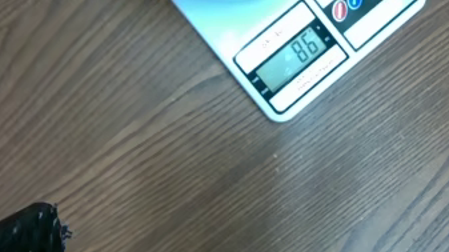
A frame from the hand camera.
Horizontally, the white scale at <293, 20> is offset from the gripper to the right.
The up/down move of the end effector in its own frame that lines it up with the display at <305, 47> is 4.8 cm down.
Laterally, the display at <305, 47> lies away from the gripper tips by 2.3 cm to the right.
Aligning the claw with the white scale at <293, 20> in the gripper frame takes 1.5 cm to the right and 3.0 cm down.
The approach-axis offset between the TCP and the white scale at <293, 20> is 22.9 cm.
